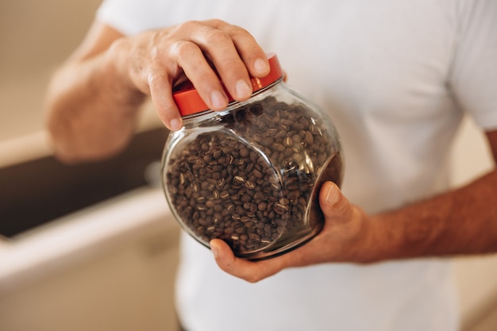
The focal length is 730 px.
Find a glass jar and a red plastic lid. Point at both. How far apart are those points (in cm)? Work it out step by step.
Glass jar: pixel (251, 167), depth: about 63.0 cm
Red plastic lid: pixel (198, 105), depth: about 61.3 cm
Difference in the image plane: about 6.8 cm
Depth difference = 63.0 - 61.3 = 1.7 cm
Straight-line distance = sqrt(difference in the image plane^2 + depth difference^2) = sqrt(6.8^2 + 1.7^2) = 7.0 cm
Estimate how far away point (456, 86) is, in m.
0.789
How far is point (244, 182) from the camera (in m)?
0.634
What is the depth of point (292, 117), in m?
0.642
